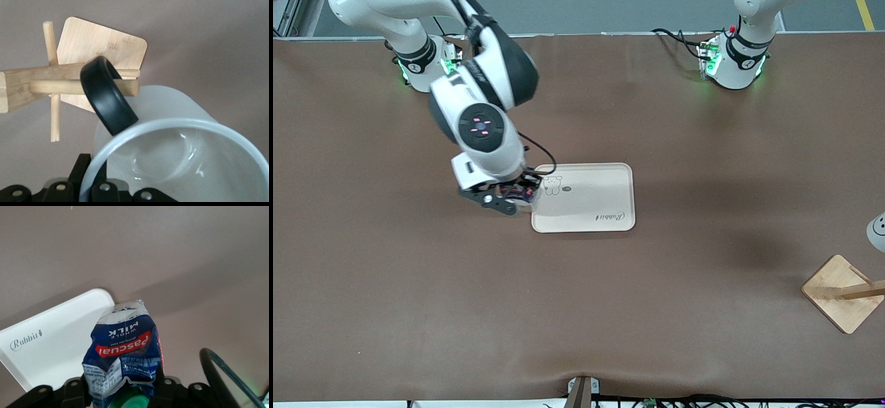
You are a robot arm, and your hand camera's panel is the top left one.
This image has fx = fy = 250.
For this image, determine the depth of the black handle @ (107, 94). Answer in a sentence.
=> I'd estimate 12.0cm.
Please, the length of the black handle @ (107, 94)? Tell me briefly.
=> Maybe 3.9cm.
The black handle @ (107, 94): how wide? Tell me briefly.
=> Maybe 1.6cm.
